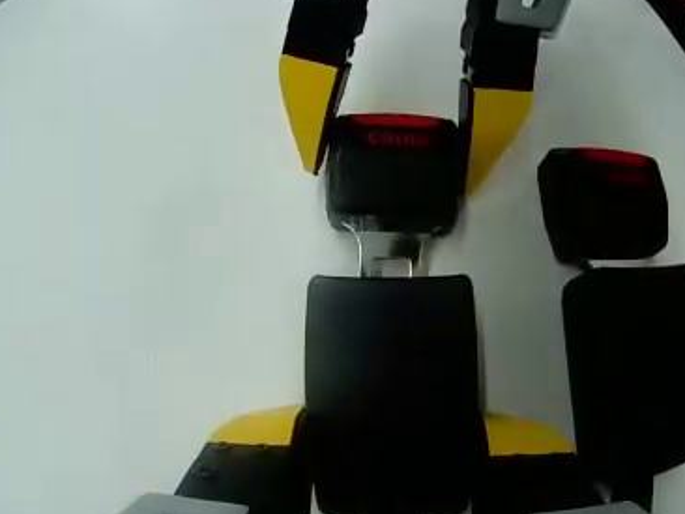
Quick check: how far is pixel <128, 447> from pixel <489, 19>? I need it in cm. About 20.8 centimetres
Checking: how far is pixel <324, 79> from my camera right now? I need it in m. About 0.126 metres
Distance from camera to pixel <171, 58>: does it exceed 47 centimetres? Nope
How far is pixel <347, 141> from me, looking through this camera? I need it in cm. About 14.0 centimetres
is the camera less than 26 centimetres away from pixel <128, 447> Yep
